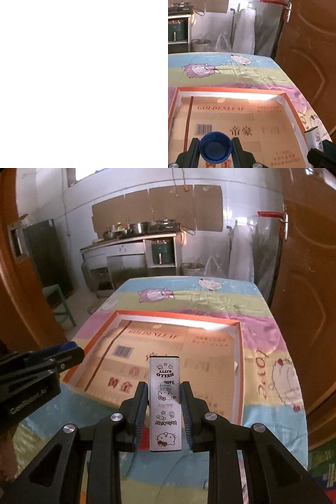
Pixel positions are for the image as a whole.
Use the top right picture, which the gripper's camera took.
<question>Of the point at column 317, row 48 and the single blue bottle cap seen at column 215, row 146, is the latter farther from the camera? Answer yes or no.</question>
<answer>no</answer>
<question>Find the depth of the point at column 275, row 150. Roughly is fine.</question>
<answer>25 cm</answer>
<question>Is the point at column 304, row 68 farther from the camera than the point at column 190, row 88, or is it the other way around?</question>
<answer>the point at column 304, row 68</answer>
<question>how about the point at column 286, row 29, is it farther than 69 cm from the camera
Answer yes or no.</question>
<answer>yes</answer>
